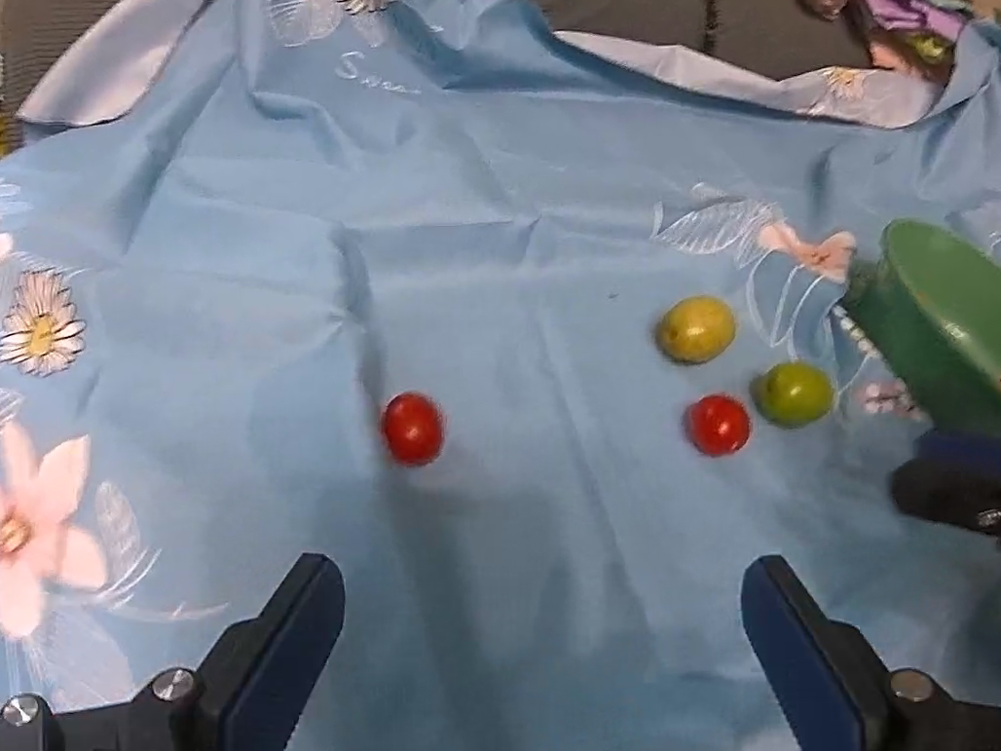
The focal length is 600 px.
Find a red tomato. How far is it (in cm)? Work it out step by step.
Pixel: (719, 421)
Edge pixels: (713, 394), (724, 454)
Span in pixels = sqrt((724 - 713)^2 + (454 - 394)^2) = 61 px
Physical span: about 2.8 cm
Depth = focal length * physical span / span in pixels = 600 * 2.8 / 61 = 27.5 cm
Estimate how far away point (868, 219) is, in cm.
52.0
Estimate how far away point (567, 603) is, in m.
0.212
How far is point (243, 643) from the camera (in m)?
0.079
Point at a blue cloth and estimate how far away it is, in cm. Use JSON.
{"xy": [129, 372], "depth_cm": 22.1}
